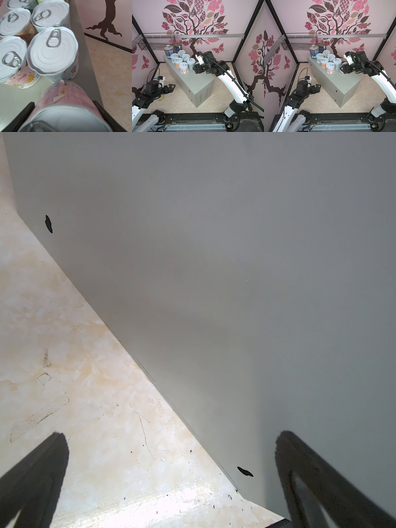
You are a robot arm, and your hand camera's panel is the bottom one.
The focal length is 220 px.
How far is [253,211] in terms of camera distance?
10.9cm

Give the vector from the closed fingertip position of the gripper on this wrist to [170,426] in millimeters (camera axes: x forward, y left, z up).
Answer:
(234, 29, -85)

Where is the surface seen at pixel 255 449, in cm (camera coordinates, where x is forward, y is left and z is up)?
(24.6, -5.8, -11.6)

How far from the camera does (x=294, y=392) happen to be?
0.164m

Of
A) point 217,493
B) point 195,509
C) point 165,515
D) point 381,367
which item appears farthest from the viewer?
point 217,493

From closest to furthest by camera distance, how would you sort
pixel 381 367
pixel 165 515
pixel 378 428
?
pixel 381 367 < pixel 378 428 < pixel 165 515

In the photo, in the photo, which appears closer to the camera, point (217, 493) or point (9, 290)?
point (9, 290)

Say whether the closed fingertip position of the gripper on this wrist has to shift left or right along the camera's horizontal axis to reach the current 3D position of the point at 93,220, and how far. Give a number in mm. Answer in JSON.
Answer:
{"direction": "left", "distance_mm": 81}

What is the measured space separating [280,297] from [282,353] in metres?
0.038

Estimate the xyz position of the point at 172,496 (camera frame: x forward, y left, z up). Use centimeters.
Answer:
(30.6, 3.7, -21.0)

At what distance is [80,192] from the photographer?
0.174 metres

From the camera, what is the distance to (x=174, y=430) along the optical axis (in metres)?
0.331

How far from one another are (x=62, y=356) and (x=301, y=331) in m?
0.276

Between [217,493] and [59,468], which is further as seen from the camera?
[217,493]

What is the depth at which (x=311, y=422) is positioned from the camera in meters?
0.171

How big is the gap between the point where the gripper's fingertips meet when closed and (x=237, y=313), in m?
0.090

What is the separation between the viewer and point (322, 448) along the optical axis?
18.1 cm

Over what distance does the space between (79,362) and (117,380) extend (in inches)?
2.29

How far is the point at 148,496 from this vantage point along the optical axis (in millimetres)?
290

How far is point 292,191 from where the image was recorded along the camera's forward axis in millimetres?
96

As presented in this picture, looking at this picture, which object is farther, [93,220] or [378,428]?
[93,220]

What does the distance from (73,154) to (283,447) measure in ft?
0.731

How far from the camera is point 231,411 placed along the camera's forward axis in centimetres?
23.1

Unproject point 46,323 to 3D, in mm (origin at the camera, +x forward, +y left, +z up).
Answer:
(272, 203, 8)

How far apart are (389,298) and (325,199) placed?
46 millimetres

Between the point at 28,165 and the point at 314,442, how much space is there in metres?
0.352

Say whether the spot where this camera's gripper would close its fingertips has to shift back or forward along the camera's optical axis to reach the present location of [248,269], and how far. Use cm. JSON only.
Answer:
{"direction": "forward", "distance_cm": 3.3}
